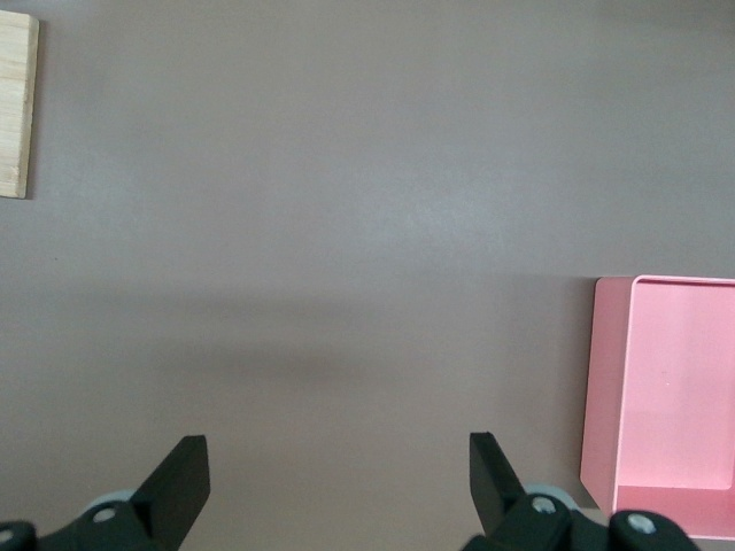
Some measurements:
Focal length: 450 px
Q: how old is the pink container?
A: can't tell from the photo
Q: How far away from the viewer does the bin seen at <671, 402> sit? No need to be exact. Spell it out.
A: Sixty-three centimetres
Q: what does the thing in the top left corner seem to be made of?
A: it looks like it's made of light-colored wood.
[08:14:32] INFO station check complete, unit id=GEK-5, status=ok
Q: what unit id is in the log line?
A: GEK-5
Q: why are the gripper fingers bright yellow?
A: they're black, not yellow
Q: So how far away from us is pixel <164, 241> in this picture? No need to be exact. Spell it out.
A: Sixty-one centimetres
